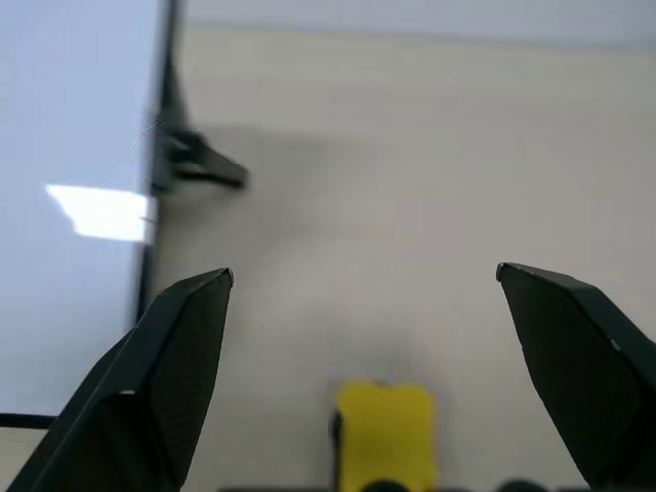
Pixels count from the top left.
| range delta the spot at pixel (427, 408) minus the spot at pixel (151, 372) | 85 mm |
| Euclidean distance the eraser at (384, 434) to the spot at pixel (319, 383) | 33 mm |
| camera depth of the spot at pixel (370, 325) | 181 mm |
| nearest to cam (the eraser at (384, 434)|the spot at pixel (192, 429)) | the spot at pixel (192, 429) |
| camera depth of the spot at pixel (304, 438) | 152 mm |
| the spot at pixel (122, 121) camera range | 158 mm |
| the spot at pixel (319, 383) camera depth | 164 mm |
| straight-line distance the spot at pixel (192, 429) to the spot at pixel (427, 408) | 98 mm |
